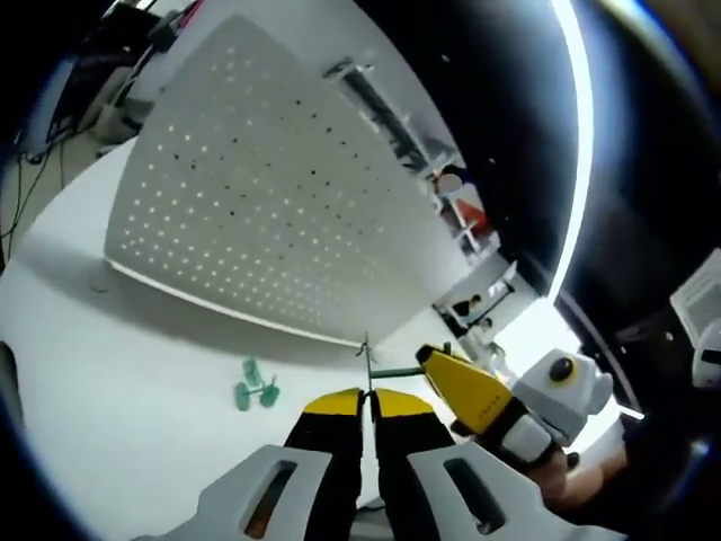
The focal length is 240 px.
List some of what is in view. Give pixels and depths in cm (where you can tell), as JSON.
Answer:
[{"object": "white perforated mounting plate", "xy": [260, 203], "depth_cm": 27.1}, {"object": "small green clip", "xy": [270, 393], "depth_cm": 32.3}, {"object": "hook assembly", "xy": [384, 372]}, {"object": "white bench", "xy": [124, 372]}]

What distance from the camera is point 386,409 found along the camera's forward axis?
8.4 cm

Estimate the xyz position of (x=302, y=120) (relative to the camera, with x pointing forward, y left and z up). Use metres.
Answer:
(0.218, 0.068, 0.172)

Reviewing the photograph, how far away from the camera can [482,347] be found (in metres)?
3.142

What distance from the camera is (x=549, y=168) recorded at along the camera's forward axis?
193.8 cm

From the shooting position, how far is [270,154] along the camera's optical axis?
0.234m

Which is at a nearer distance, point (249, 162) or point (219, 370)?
point (249, 162)

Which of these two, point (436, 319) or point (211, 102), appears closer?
point (211, 102)

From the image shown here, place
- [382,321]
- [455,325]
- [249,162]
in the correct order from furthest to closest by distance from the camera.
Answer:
[455,325], [382,321], [249,162]

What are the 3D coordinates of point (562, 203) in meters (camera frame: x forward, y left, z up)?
(2.170, -2.528, 0.923)

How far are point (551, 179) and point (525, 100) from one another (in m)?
1.085

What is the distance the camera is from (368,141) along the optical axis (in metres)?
0.268

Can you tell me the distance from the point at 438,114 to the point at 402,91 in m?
0.660

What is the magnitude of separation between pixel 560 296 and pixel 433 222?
5361 millimetres

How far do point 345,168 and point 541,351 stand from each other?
5761mm

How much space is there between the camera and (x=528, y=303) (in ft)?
14.989

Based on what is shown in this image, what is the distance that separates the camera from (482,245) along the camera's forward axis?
173.51 inches

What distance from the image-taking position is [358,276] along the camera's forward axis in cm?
44.2
